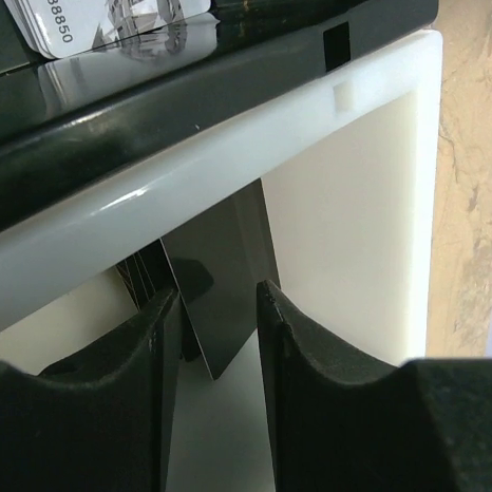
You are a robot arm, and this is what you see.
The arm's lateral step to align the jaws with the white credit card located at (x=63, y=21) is 1.6 inches left.
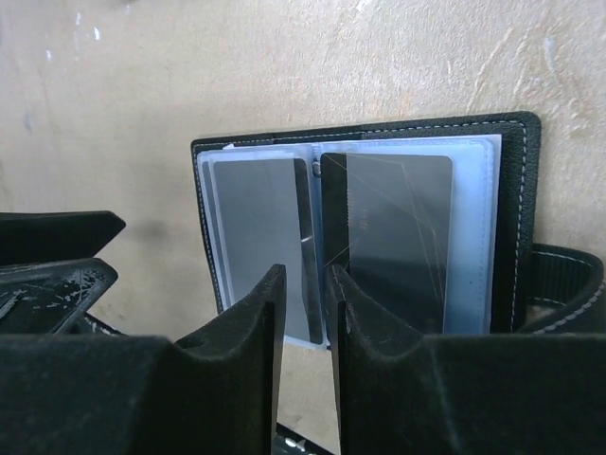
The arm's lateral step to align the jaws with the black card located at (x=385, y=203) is 1.1 inches right.
